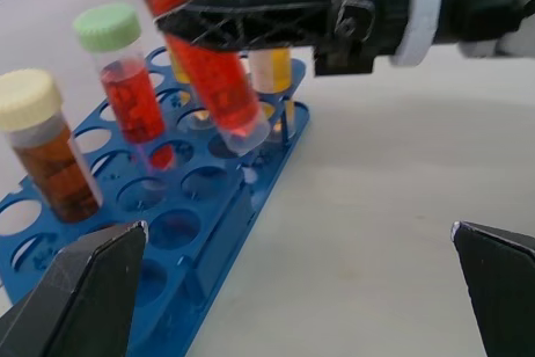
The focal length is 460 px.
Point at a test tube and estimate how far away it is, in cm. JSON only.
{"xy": [21, 102], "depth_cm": 20.0}
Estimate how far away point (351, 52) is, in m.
0.196
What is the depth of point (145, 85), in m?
0.268
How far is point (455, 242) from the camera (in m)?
0.102
